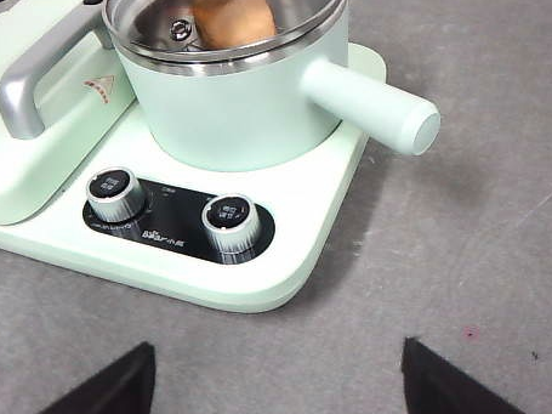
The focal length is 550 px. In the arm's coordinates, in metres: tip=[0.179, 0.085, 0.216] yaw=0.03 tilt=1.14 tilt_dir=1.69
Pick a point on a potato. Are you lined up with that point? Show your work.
Potato: at (233, 13)
Going straight down, the gripper lands: below the picture
Gap right in the picture ≈ -0.037 m
Gap up in the picture ≈ 0.276 m
Picture right, in the arm's axes = (cos(yaw), sin(yaw)) = (cos(0.03), sin(0.03)) = (1.000, 0.030)
Picture up, in the arm's axes = (-sin(yaw), cos(yaw)) = (-0.030, 1.000)
Move = gap right × picture right + gap up × picture up = -0.037 × (1.000, 0.030) + 0.276 × (-0.030, 1.000) = (-0.045, 0.275) m
Target = tip + move = (0.179, 0.085) + (-0.045, 0.275) = (0.134, 0.360) m
Length of the move = √((-0.045)² + 0.275²) = 0.279 m
Lined up (within 0.02 m)? 0.279 ≥ 0.02, so no
